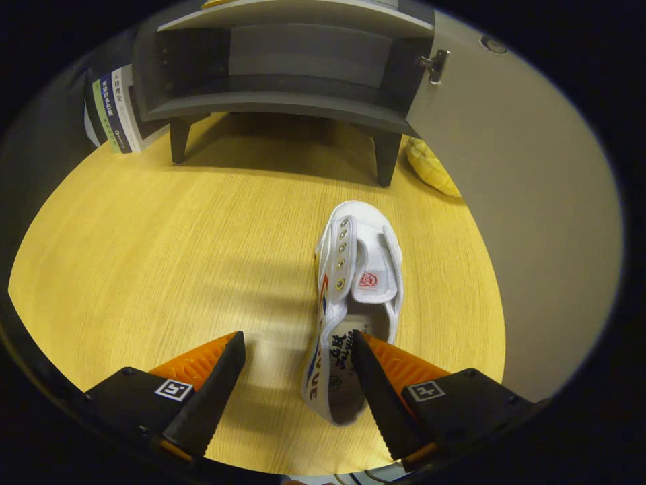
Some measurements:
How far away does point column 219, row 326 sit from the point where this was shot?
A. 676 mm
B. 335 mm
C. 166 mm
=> C. 166 mm
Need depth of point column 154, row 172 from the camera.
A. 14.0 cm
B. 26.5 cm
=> B. 26.5 cm
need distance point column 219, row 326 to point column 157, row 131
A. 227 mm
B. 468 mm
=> B. 468 mm
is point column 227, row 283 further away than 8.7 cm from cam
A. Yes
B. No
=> A. Yes
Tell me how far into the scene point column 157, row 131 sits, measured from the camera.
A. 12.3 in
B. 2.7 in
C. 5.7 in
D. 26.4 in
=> A. 12.3 in
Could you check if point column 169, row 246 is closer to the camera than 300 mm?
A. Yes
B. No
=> A. Yes
